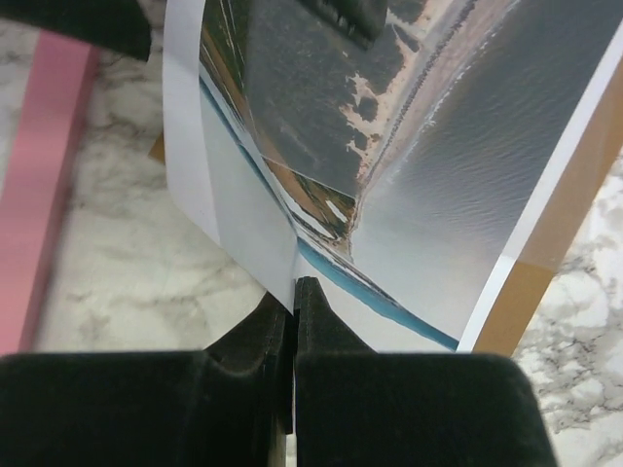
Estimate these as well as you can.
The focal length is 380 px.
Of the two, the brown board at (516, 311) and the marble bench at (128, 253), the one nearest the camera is the marble bench.
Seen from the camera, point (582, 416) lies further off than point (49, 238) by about seven inches.
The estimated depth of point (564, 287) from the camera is thirteen inches.
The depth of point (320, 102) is nine inches.
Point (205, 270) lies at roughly nine inches from the camera.
